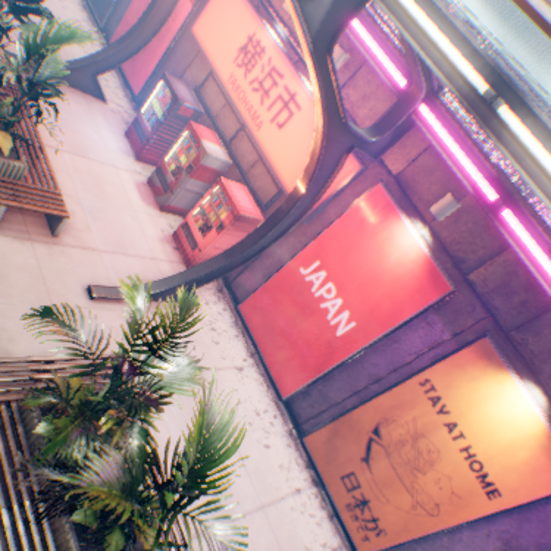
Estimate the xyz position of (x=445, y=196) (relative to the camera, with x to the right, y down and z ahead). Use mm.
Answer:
(2898, -1289, 8931)

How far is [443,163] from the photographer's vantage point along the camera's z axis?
941 centimetres

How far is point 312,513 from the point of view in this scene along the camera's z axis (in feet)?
30.7

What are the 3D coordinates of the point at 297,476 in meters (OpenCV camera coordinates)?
(0.47, 4.37, 9.77)

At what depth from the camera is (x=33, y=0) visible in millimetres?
8321

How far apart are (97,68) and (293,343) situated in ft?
29.9

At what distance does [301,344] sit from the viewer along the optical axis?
1057 cm

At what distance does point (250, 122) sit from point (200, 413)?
923cm

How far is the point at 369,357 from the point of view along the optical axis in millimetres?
9766

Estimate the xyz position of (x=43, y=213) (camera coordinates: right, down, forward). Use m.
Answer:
(-4.30, -1.11, 8.46)

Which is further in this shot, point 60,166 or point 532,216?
point 60,166

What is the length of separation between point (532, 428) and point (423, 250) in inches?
139

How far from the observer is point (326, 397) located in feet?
33.6

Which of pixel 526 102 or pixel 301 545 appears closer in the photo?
pixel 526 102

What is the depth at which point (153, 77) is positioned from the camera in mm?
14674

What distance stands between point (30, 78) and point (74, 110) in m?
5.48

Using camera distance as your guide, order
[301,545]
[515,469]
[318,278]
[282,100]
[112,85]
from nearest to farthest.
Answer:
[515,469]
[301,545]
[318,278]
[282,100]
[112,85]

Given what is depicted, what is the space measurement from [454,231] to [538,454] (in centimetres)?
400

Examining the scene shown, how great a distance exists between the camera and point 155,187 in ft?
41.6

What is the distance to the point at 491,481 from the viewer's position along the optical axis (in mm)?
8093

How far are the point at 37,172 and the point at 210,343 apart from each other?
16.3ft

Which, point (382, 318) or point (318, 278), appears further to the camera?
point (318, 278)

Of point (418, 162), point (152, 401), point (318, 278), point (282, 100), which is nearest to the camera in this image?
point (152, 401)
